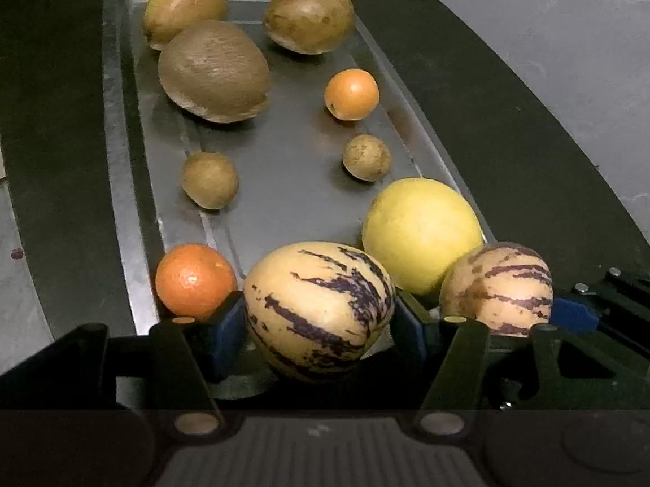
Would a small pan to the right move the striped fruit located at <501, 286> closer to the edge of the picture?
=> no
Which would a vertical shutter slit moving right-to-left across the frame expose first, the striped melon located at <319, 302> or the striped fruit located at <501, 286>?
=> the striped fruit
